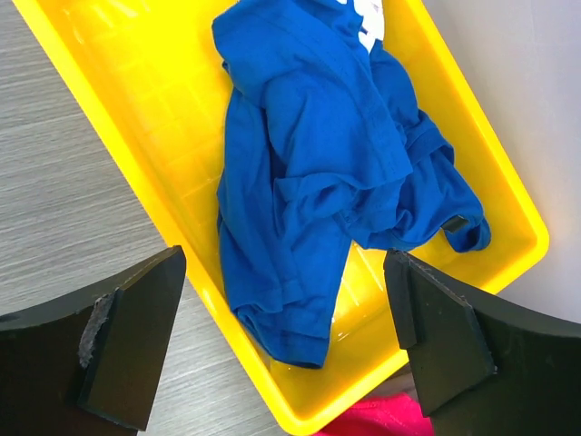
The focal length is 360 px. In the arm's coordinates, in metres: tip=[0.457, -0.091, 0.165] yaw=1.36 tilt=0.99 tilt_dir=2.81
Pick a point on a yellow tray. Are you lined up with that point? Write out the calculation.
Yellow tray: at (135, 118)
Going straight down, the gripper lands at: (261, 258)
Offset right in the picture ≈ -0.098 m
Offset up in the picture ≈ 0.108 m
Picture right, in the arm's axes = (cos(yaw), sin(yaw)) = (cos(1.36), sin(1.36)) = (0.209, 0.978)
Picture up, in the arm's axes = (-sin(yaw), cos(yaw)) = (-0.978, 0.209)
Move = offset right * picture right + offset up * picture up = -0.098 * (0.209, 0.978) + 0.108 * (-0.978, 0.209) = (-0.126, -0.073) m
New position = tip + move = (0.457, -0.091) + (-0.126, -0.073) = (0.331, -0.164) m
Distance to move = sqrt((-0.126)^2 + (-0.073)^2) = 0.146 m
Lined up (within 0.02 m)? 0.146 >= 0.02, so no
